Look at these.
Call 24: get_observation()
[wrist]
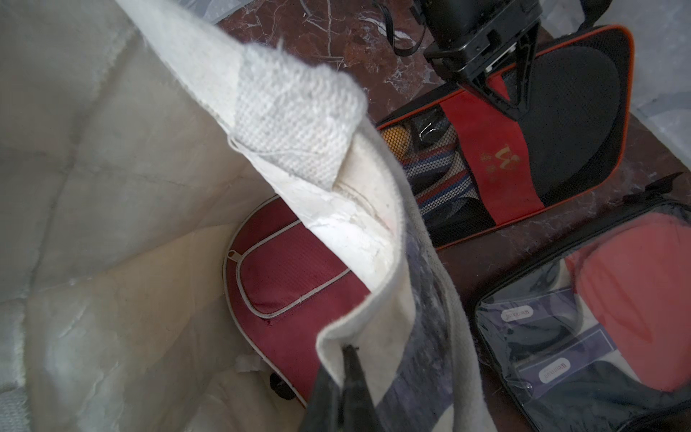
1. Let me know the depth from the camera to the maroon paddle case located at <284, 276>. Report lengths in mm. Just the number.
282
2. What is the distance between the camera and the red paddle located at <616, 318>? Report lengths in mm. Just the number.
259
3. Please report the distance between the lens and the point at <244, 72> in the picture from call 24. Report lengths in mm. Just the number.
70
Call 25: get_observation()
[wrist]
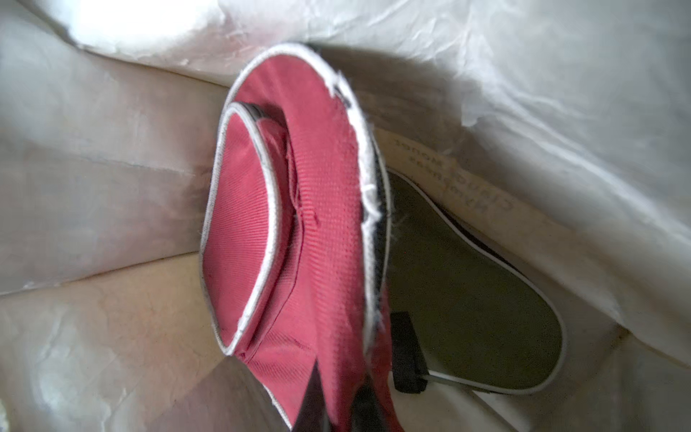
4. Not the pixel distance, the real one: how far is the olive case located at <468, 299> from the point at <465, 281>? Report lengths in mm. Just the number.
15
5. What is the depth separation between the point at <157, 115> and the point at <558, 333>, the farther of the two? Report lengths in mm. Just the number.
49
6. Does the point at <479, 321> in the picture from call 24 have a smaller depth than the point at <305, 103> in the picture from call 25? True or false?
false
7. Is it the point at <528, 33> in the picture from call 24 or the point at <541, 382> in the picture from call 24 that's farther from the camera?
point at <541, 382> in the picture from call 24
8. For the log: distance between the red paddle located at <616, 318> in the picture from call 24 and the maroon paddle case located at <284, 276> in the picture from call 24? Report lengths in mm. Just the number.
363
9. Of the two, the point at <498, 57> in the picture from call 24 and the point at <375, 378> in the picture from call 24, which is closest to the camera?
point at <375, 378> in the picture from call 24
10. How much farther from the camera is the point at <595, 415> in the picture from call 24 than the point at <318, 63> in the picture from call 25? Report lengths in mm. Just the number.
170
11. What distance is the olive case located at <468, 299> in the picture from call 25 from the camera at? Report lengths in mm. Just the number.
227
